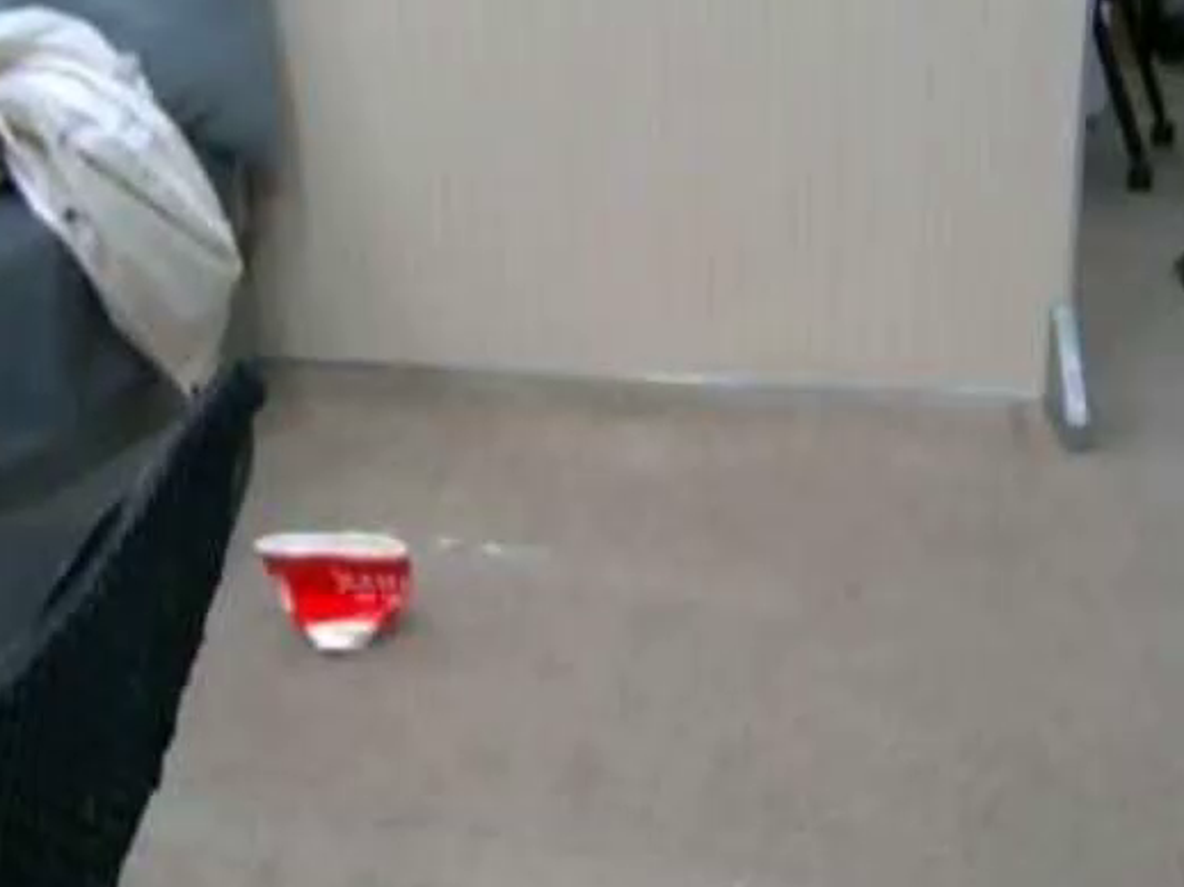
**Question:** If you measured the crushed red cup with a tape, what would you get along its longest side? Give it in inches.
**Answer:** approximately 5.2 inches

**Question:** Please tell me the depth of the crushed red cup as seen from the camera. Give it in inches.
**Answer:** approximately 43.3 inches

